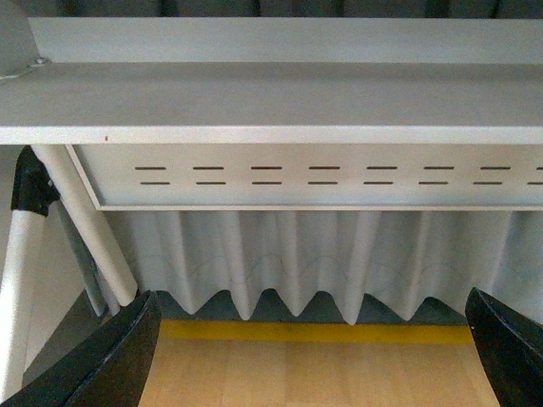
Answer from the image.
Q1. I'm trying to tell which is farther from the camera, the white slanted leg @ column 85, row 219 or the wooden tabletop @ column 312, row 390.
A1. It's the wooden tabletop.

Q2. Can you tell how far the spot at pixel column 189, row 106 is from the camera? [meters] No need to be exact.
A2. Its depth is about 0.42m.

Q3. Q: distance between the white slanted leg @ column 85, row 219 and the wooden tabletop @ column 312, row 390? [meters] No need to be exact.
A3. Best guess: 0.50m.

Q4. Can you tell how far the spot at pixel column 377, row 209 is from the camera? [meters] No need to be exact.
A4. Roughly 0.58m.

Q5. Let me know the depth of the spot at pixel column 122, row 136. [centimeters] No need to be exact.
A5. About 37cm from the camera.

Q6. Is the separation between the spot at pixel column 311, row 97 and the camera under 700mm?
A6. Yes

